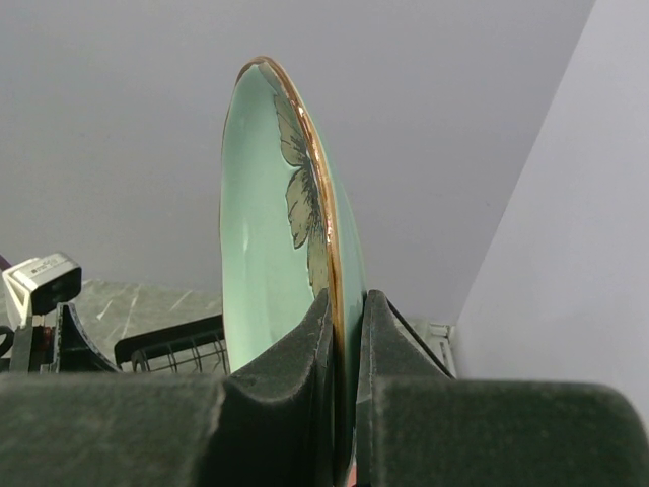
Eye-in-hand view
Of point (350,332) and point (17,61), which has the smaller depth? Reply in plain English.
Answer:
In the depth comparison of point (350,332) and point (17,61), the closer one is point (350,332).
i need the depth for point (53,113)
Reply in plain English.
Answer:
From where the picture was taken, point (53,113) is about 0.694 metres away.
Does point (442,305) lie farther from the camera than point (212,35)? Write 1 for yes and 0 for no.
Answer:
1
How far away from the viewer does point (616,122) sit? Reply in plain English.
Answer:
From the look of it, point (616,122) is 0.484 metres from the camera.
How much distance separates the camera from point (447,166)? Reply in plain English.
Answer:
The image puts point (447,166) at a depth of 0.702 metres.
